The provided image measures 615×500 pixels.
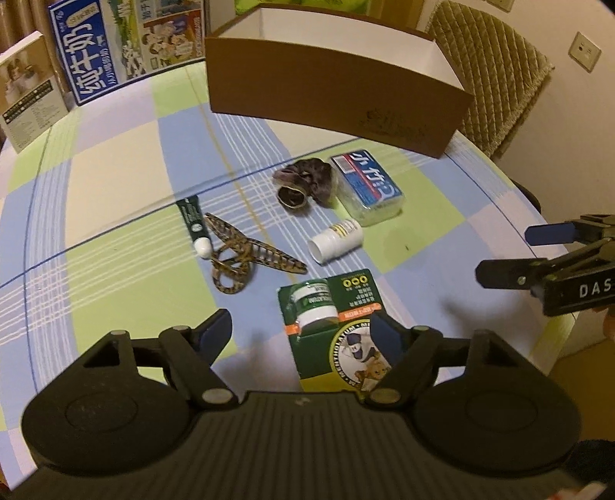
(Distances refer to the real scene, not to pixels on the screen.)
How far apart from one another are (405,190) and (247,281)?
0.718 ft

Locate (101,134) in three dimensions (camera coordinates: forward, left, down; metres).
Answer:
(0.345, 0.316, -0.174)

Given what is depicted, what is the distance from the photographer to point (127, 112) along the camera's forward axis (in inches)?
14.77

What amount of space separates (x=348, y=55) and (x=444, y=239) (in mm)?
239

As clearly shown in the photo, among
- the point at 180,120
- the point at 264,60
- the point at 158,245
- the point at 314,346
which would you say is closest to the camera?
the point at 314,346

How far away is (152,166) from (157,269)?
0.146 metres

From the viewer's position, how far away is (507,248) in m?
0.302

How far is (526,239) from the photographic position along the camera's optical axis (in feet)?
0.713

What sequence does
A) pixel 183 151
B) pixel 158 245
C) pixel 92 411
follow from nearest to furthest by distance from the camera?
pixel 92 411, pixel 158 245, pixel 183 151

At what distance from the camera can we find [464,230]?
0.310 meters

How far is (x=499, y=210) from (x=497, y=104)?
1.836 feet

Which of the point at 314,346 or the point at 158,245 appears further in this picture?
the point at 158,245

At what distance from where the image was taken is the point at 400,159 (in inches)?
14.37

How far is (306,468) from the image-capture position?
40 millimetres

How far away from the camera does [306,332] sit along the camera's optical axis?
230mm

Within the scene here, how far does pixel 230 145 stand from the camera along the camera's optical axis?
0.346m

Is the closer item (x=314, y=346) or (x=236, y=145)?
(x=314, y=346)

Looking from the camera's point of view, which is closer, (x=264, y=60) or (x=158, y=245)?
(x=158, y=245)

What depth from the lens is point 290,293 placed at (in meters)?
0.250

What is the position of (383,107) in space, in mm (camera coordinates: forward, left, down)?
(328, -105, -175)

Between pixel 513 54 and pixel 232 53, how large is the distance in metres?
0.783

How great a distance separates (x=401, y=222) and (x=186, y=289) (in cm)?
23.5

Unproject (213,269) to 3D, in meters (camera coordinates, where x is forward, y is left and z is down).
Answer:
(0.252, 0.080, 0.022)
